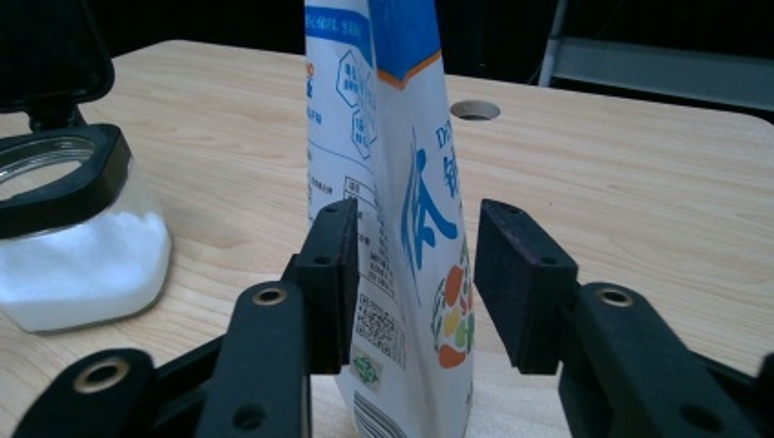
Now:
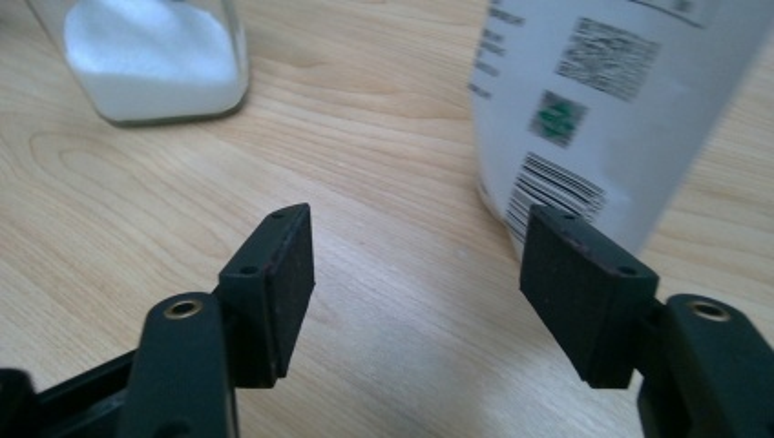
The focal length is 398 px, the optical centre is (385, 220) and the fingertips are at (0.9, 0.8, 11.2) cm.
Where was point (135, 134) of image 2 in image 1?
[53, 341]
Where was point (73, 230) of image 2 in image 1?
out of view
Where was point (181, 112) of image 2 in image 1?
[96, 318]
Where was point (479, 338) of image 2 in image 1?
out of view
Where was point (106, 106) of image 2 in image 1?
[27, 323]
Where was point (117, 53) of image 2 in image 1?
[32, 282]
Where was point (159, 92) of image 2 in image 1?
[72, 307]
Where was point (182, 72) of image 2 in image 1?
[92, 287]
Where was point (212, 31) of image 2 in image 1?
[129, 238]
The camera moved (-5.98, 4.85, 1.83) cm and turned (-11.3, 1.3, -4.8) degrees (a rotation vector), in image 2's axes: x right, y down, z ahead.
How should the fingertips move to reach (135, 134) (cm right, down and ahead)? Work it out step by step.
Match in image 1: (53, 341)
Lens distortion: small
With the camera's turn undone = (53, 341) rotated by (11.3, -1.3, 4.8) degrees = (43, 233)
Parallax in y = 233 - 134 = 99 px
Pixels from centre = 233 - 220 = 13 px
Depth = (focal length * move down - pixels from centre * move ahead) / parallax = (398 * 4.85 - 13 * 1.83) / 99 = (1930.3 - 23.79) / 99 = 1906.51 / 99 = 19.3 cm
Right of the camera = (x - centre x) * depth / focal length = (135 - 385) * 19.3 / 398 = -12.1 cm
Down from the camera = (y - centre y) * depth / focal length = (134 - 220) * 19.3 / 398 = -4.2 cm
From the fingertips = (right, down, depth) - fingertips = (-12.1, -4.2, 19.3) - (0.9, 0.8, 11.2) = (-13.0, -5.0, 8.1) cm
Between the fingers? no
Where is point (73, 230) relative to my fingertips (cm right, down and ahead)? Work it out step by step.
Match in image 1: out of view, so can't triangulate
Estimated depth ≈ 15.0 cm
Right of the camera = (x - centre x) * depth / focal length = (73 - 385) * 15.0 / 398 = -11.8 cm
Down from the camera = (y - centre y) * depth / focal length = (230 - 220) * 15.0 / 398 = 0.4 cm
From the fingertips = (right, down, depth) - fingertips = (-11.8, 0.4, 15.0) - (0.9, 0.8, 11.2) = (-12.7, -0.4, 3.8) cm
Between the fingers? no
